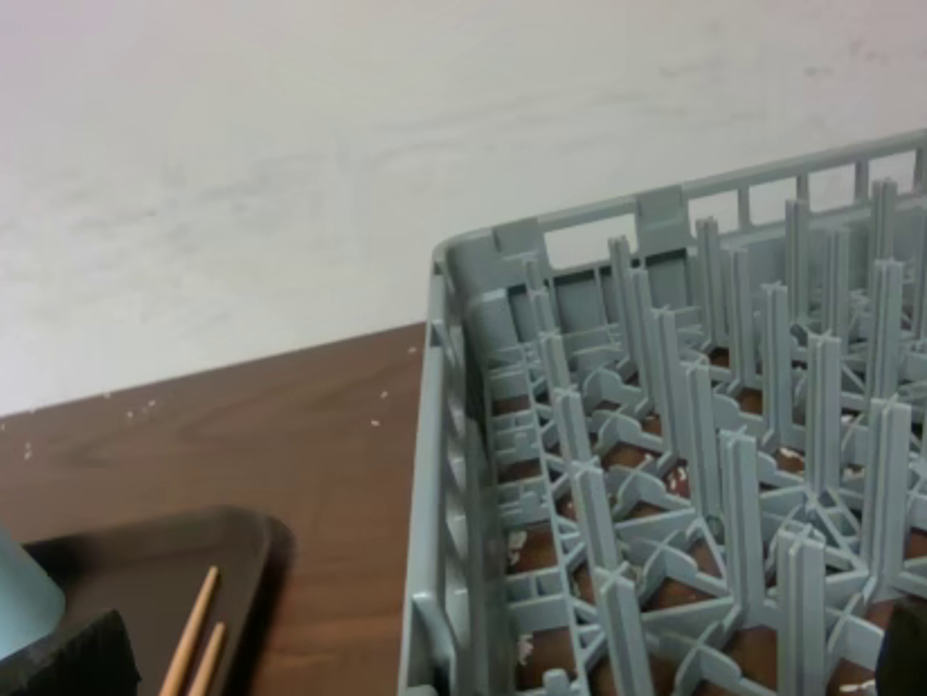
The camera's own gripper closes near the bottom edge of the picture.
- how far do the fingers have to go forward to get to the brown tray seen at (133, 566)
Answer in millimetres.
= 257
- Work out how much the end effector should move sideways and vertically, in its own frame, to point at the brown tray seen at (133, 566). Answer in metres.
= 0.211 to the left / 0.180 down
